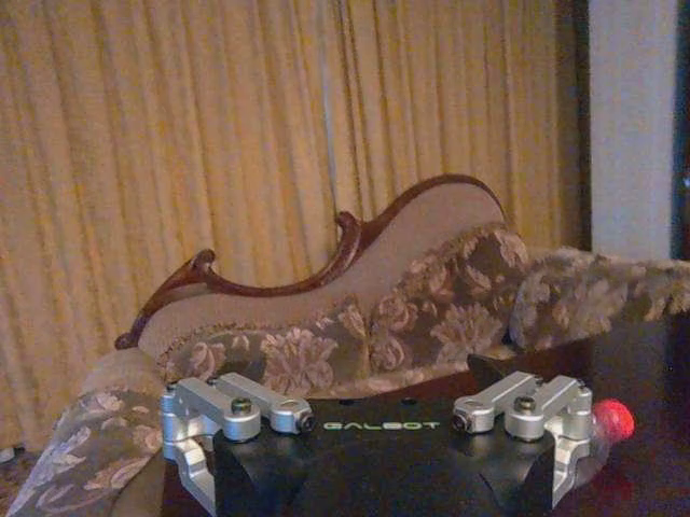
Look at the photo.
Could you estimate how far the spot at <163, 355> is from the camera, in centimetres? No need to be exact. Digits only.
129
Relative to the spot at <636, 279>, how far back does the spot at <92, 288> sit, in centimetres? No need to be exact. Digits only.
68
Depth estimate for the spot at <56, 247>, please. Answer in centimetres. No need to be exact. Digits only.
181
what is distance between the spot at <636, 279> and the spot at <92, 288>
Answer in centimetres. No need to be exact. Digits only.
208
Checking: how far is the spot at <511, 185> from my camera right now, in centimetres? No need to be exact. Digits only.
260
